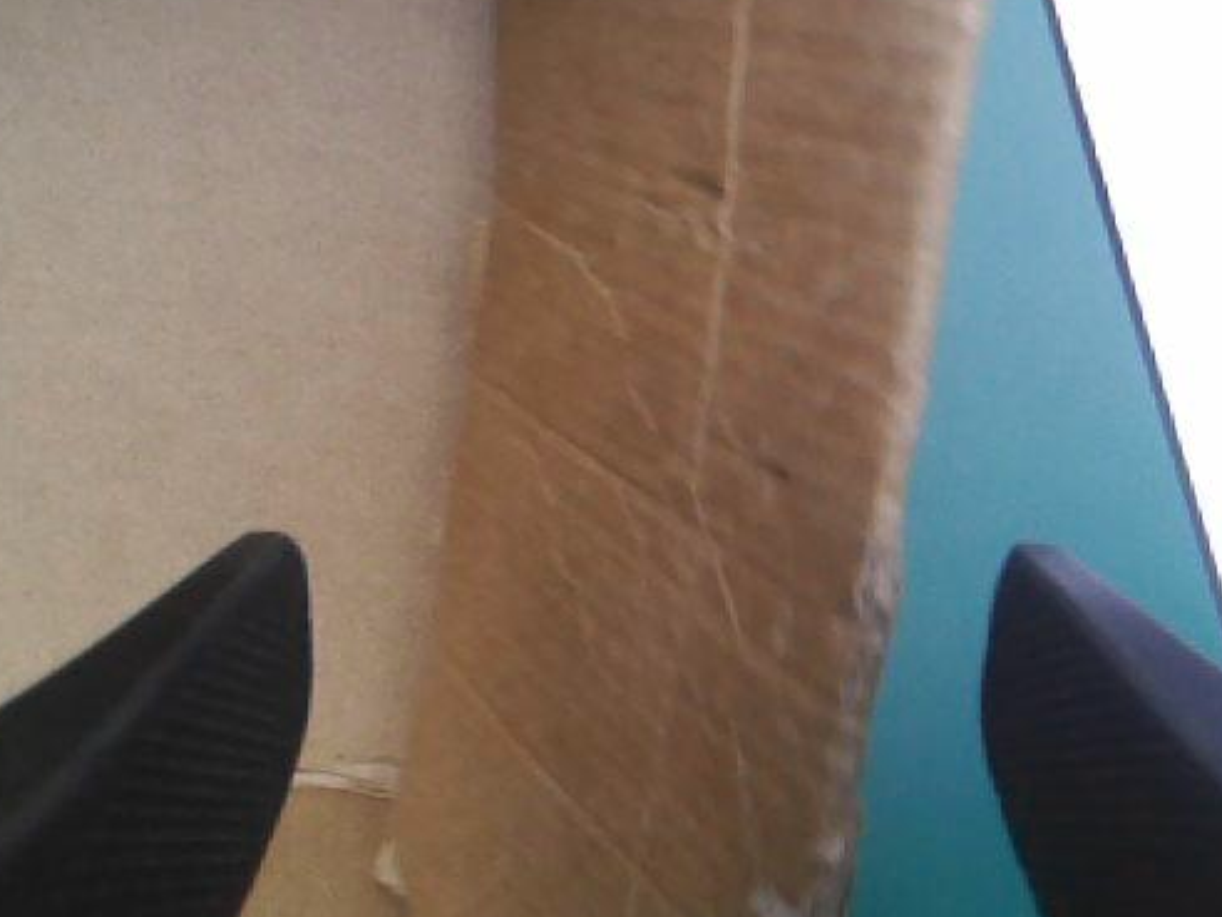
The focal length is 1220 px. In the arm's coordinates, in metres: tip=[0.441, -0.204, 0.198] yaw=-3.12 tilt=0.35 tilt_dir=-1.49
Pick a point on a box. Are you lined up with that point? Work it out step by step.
Box: pixel (453, 222)
Going straight down, the gripper lands at: (651, 460)
Offset right in the image ~ -0.040 m
Offset up in the image ~ 0.045 m
Image right, in the arm's axes = (cos(yaw), sin(yaw)) = (cos(-3.12), sin(-3.12)) = (-1.000, -0.022)
Image up, in the arm's axes = (-sin(yaw), cos(yaw)) = (0.022, -1.000)
Move = offset right * image right + offset up * image up = -0.040 * (-1.000, -0.022) + 0.045 * (0.022, -1.000) = (0.041, -0.044) m
New position = tip + move = (0.441, -0.204) + (0.041, -0.044) = (0.482, -0.248) m
Length of the move = sqrt(0.041**2 + (-0.044)**2) = 0.060 m
Lined up (within 0.02 m)? 0.060 >= 0.02, so no
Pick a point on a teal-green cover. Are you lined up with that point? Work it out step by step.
Teal-green cover: pixel (1044, 446)
Going straight down, the gripper lands at: (651, 460)
Offset right in the image ~ 0.077 m
Offset up in the image ~ 0.004 m
Image right, in the arm's axes = (cos(yaw), sin(yaw)) = (cos(-3.12), sin(-3.12)) = (-1.000, -0.022)
Image up, in the arm's axes = (-sin(yaw), cos(yaw)) = (0.022, -1.000)
Move = offset right * image right + offset up * image up = 0.077 * (-1.000, -0.022) + 0.004 * (0.022, -1.000) = (-0.077, -0.006) m
New position = tip + move = (0.441, -0.204) + (-0.077, -0.006) = (0.364, -0.210) m
Length of the move = sqrt((-0.077)**2 + (-0.006)**2) = 0.077 m
Lined up (within 0.02 m)? 0.077 >= 0.02, so no
